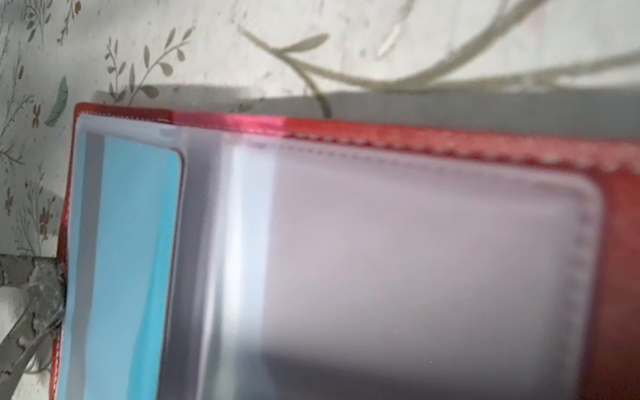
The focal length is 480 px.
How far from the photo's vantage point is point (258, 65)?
0.10 meters

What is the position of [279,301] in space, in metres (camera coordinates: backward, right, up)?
(-0.086, -0.008, -0.016)

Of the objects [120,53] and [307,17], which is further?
[120,53]

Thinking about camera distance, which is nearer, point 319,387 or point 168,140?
point 319,387

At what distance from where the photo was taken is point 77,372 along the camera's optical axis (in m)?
0.12

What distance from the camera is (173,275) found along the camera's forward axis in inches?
3.94

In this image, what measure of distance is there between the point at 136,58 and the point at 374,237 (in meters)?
0.10

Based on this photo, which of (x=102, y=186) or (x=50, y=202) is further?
(x=50, y=202)

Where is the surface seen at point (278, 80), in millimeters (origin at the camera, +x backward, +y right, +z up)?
(-99, -9, 23)

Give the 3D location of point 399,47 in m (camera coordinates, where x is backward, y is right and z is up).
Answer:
(-0.082, 0.011, 0.023)

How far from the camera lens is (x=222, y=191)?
0.311 feet

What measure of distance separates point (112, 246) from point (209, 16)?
60 mm

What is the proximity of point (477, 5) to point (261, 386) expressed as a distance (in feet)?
0.22

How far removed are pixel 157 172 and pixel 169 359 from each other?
0.126 ft

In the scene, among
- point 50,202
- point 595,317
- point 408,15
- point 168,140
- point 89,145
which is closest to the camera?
point 595,317

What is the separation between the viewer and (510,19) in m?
0.07

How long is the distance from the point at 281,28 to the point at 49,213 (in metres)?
0.14

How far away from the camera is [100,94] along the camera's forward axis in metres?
0.15

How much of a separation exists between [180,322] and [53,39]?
15.2 cm

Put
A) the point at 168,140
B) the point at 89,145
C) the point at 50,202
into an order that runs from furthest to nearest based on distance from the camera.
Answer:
1. the point at 50,202
2. the point at 89,145
3. the point at 168,140

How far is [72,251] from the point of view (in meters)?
0.13

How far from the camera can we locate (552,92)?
70 mm

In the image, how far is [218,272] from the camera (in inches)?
3.73
